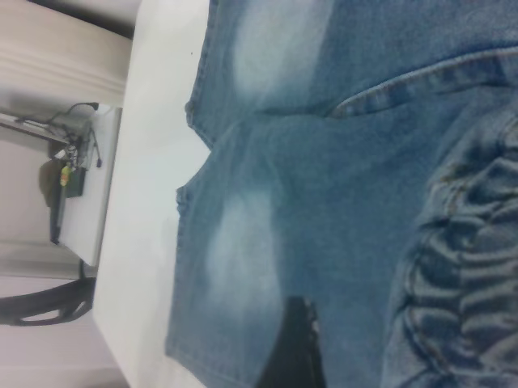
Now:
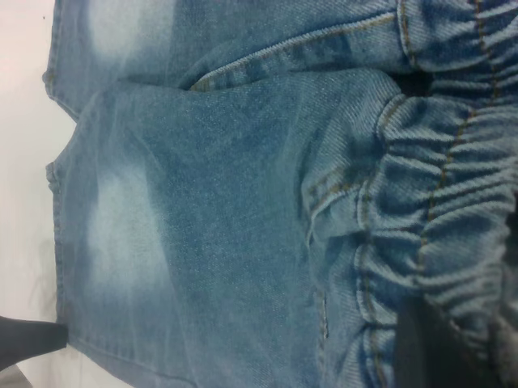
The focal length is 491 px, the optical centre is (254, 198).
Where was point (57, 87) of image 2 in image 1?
[197, 117]
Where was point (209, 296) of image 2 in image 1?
[321, 329]
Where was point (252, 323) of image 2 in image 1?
[365, 363]
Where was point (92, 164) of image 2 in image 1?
[219, 189]
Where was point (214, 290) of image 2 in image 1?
[328, 324]
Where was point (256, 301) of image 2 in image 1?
[373, 341]
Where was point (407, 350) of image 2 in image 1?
on the gripper
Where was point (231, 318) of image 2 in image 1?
[344, 355]
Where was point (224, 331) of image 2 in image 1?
[334, 367]
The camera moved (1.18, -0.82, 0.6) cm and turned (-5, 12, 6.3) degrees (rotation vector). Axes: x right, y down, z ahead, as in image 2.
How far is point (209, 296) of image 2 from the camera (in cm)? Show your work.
In image 1: (321, 329)
Lens distortion: small
Corrected for the turn = (321, 329) rotated by (5, -12, -6.3) degrees = (229, 281)
Disparity in x = 229 - 209 = 20 px
Pixels from centre = 229 - 254 = -25 px
Depth = (focal length * move right - pixels from centre * move ahead) / disparity = (491 * 1.18 - (-25) * 0.6) / 20 = (579.38 - (-15)) / 20 = 594.38 / 20 = 29.7 cm
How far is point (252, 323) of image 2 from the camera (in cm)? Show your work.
In image 1: (365, 363)
Lens distortion: small
Corrected for the turn = (365, 363) rotated by (5, -12, -6.3) degrees = (273, 306)
Disparity in x = 273 - 252 = 21 px
Pixels from centre = 273 - 254 = 19 px
Depth = (focal length * move right - pixels from centre * move ahead) / disparity = (491 * 1.18 - 19 * 0.6) / 21 = (579.38 - 11.4) / 21 = 567.98 / 21 = 27.0 cm
